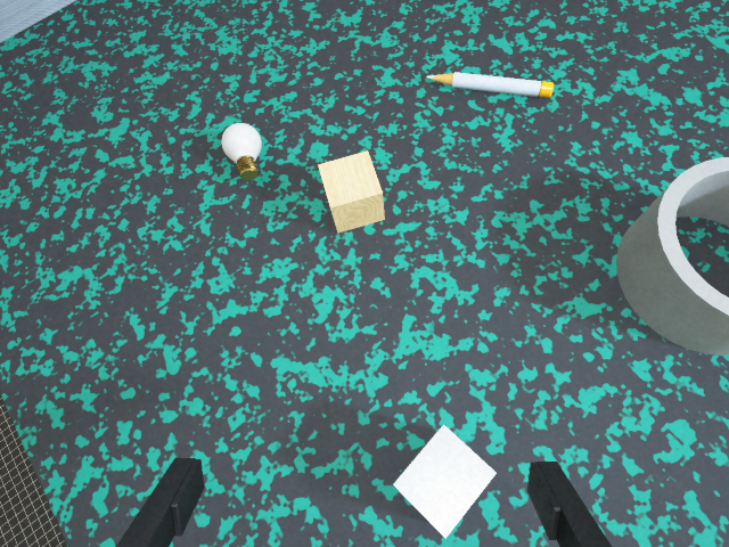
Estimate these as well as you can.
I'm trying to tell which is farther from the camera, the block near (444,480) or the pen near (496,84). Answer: The pen is farther.
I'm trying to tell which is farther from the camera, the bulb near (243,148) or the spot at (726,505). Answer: The bulb near (243,148) is farther.
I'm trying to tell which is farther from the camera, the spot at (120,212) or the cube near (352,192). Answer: The spot at (120,212) is farther.
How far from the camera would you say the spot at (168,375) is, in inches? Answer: About 10.4 in.
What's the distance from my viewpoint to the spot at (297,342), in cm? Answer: I'd estimate 26.6 cm.
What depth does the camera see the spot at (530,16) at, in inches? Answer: Approximately 13.7 in.
